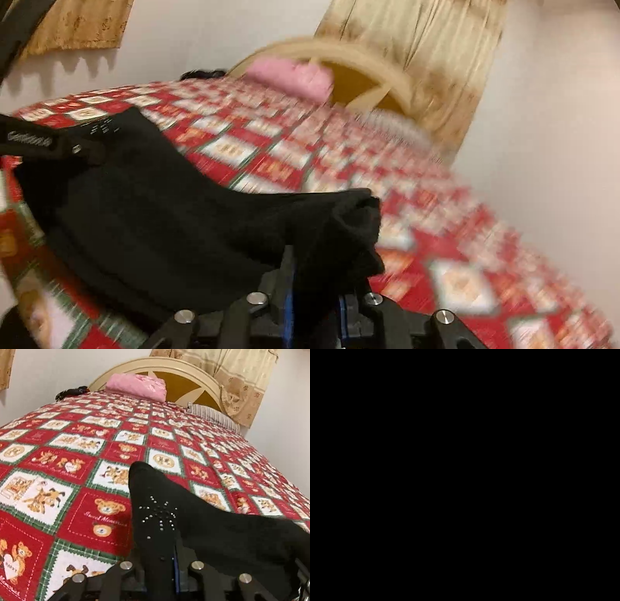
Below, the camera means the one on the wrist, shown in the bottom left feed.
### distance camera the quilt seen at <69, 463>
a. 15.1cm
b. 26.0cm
b. 26.0cm

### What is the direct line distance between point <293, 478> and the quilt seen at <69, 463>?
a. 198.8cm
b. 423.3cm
a. 198.8cm

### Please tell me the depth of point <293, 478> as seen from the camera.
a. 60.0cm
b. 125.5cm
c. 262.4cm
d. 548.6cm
b. 125.5cm

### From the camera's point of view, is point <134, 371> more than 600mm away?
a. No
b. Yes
b. Yes

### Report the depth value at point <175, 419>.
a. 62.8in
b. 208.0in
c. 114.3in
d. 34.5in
d. 34.5in

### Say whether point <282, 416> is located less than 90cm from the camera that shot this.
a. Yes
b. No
b. No

